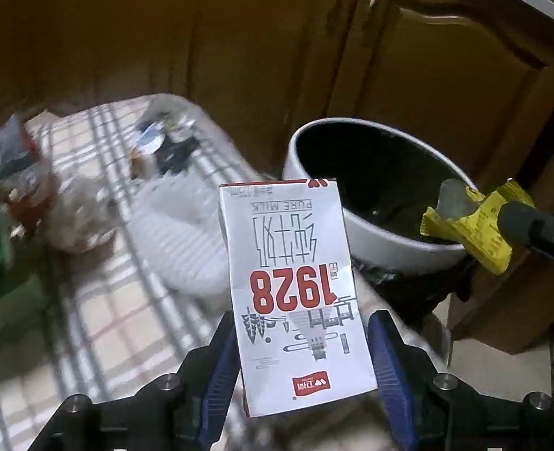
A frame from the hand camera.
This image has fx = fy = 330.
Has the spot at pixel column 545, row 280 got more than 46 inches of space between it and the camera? no
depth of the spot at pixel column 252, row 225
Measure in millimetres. 122
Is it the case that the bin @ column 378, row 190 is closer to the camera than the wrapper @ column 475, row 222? no
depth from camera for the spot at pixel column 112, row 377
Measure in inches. 6.5
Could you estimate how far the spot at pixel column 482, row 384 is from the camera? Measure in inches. 30.9
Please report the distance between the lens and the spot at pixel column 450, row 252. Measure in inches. 9.8
